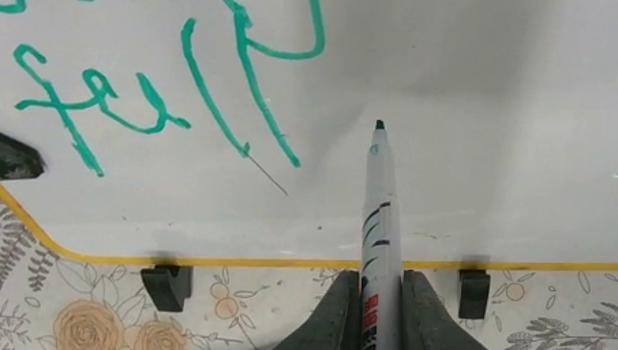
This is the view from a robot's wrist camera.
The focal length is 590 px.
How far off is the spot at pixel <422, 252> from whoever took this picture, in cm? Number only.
26.8
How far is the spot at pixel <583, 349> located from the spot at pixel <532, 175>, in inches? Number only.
4.8
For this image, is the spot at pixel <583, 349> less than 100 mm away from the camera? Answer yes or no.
No.
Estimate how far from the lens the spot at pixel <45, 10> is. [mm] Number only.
189
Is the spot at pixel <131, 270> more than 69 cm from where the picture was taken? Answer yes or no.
No.
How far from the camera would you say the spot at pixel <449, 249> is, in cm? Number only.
26.4
